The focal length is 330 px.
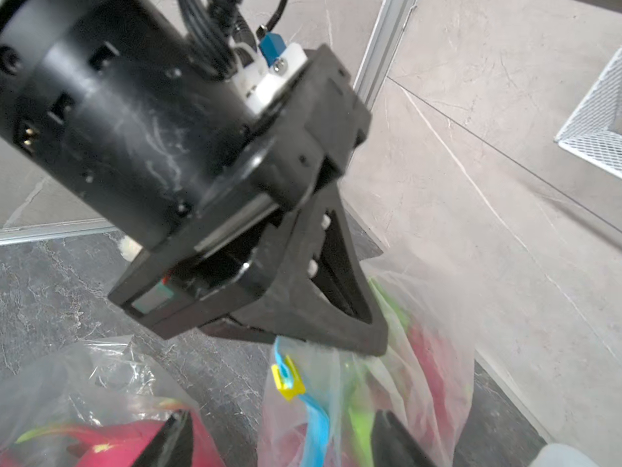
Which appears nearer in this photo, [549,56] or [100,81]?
[100,81]

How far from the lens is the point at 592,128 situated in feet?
1.14

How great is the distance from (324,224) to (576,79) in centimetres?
43.8

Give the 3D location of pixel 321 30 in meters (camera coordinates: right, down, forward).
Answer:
(0.014, -0.303, 0.535)

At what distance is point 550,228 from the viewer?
1.422ft

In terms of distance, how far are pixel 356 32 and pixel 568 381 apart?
561mm

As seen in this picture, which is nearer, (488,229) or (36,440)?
(36,440)

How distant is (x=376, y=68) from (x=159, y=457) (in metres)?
0.64

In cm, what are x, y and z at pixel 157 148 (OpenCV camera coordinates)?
(-3.6, -1.8, 7.5)

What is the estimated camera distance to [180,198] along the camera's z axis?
0.260ft

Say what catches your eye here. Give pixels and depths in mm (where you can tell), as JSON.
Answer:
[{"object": "blue zip strip", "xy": [315, 431]}, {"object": "yellow slider", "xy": [286, 380], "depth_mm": 113}]

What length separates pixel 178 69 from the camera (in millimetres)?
79

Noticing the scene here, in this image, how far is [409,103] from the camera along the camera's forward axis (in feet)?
1.91

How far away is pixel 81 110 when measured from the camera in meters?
0.07

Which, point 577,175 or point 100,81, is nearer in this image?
point 100,81

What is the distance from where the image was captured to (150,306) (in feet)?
0.36

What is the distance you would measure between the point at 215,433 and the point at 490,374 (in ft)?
1.29

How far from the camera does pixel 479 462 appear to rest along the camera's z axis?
0.38 m
